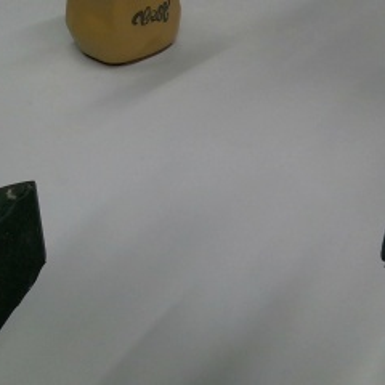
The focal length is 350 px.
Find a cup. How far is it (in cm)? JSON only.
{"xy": [122, 27], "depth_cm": 22.9}
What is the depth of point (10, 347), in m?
0.128
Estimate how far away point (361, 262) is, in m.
0.164
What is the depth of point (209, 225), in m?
0.171
